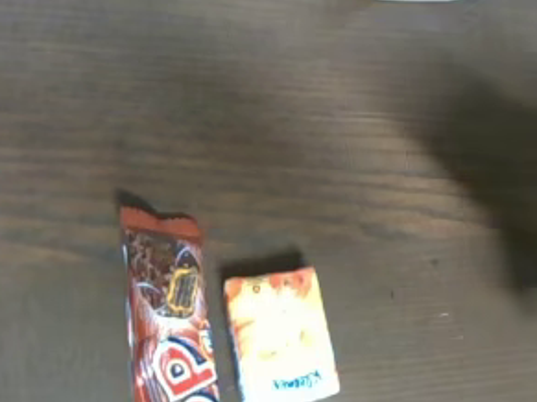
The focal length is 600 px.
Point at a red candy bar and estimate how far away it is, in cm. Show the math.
Location: (174, 378)
Opposite edges: (132, 372), (213, 368)
Apparent span = sqrt((213 - 132)^2 + (372 - 368)^2) = 81 px
True span ≈ 4.4 cm
Depth = focal length * true span / apparent span = 600 * 4.4 / 81 = 32.6 cm
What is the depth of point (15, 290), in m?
0.332
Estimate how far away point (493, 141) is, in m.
0.441
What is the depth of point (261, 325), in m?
0.334
